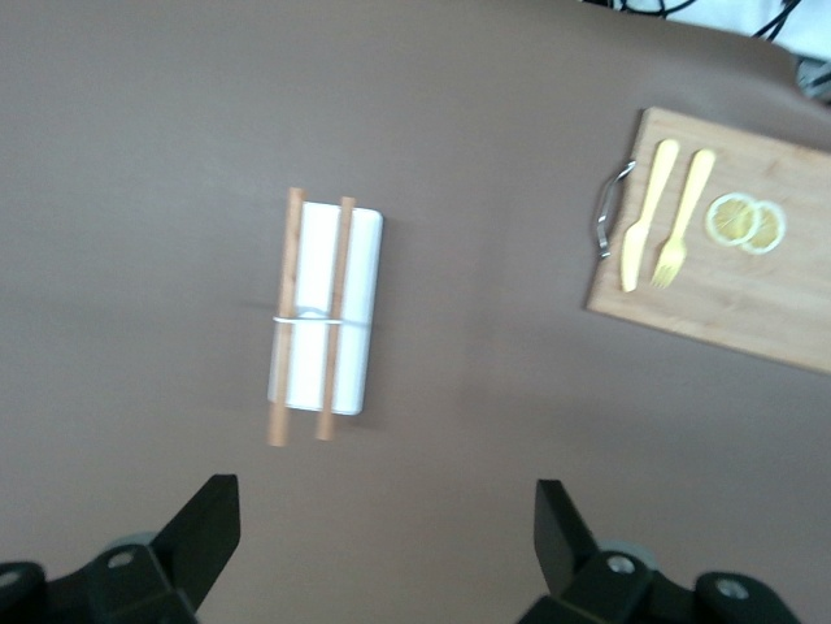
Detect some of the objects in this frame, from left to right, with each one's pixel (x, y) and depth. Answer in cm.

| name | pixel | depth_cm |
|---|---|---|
| wooden stick | [278, 423] | 47.6 |
| white rectangular tray | [320, 222] | 56.3 |
| wooden stick | [326, 419] | 51.1 |
| yellow knife | [635, 237] | 56.9 |
| yellow fork | [671, 259] | 56.9 |
| lemon slice | [734, 219] | 57.1 |
| lemon slice | [771, 229] | 57.5 |
| wooden cutting board | [777, 304] | 58.6 |

